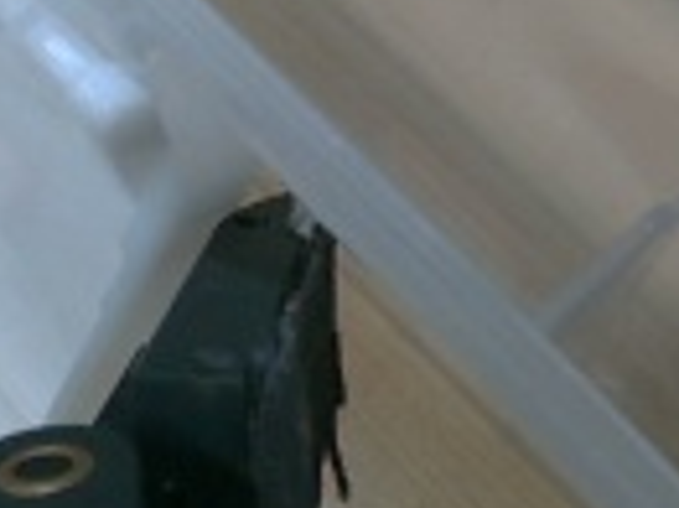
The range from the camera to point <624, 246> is 16.9 centimeters.
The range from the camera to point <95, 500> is 6.8 centimeters.
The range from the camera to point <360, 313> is 17.2 centimeters.
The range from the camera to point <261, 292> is 8.4 centimeters.
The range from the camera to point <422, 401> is 16.8 centimeters.
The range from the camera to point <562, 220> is 17.1 centimeters.
